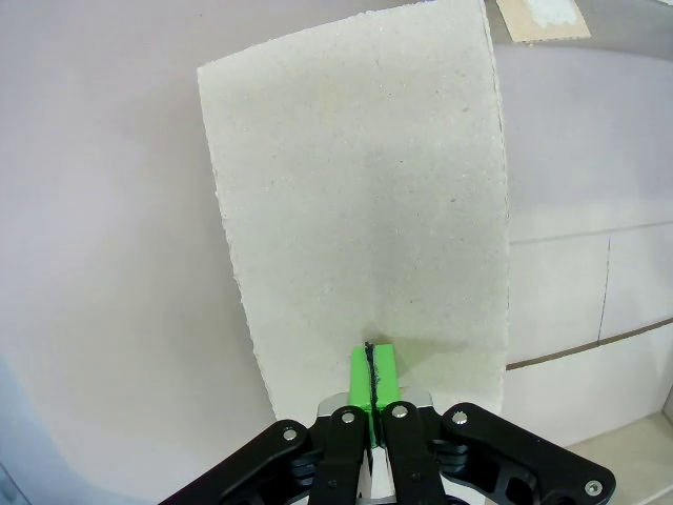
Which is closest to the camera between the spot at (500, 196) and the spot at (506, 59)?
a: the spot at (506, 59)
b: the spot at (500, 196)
b: the spot at (500, 196)
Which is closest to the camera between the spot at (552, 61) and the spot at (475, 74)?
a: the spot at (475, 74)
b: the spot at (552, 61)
a: the spot at (475, 74)
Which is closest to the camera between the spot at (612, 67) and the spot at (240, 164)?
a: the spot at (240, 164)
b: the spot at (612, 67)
a: the spot at (240, 164)
